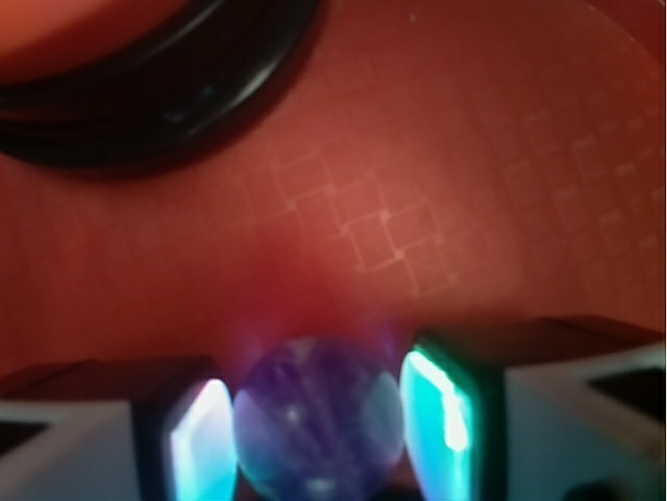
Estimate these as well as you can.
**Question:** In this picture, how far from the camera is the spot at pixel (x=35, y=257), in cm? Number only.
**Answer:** 6.6

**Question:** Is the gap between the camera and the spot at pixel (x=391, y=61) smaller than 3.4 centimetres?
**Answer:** No.

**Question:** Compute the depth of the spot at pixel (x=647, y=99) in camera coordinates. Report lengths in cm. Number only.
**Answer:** 6.6

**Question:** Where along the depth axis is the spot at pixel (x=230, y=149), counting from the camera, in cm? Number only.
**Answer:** 6.5

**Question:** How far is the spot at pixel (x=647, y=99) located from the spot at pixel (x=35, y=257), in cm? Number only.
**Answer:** 13.4

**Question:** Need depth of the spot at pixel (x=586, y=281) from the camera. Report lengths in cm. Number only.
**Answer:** 6.6

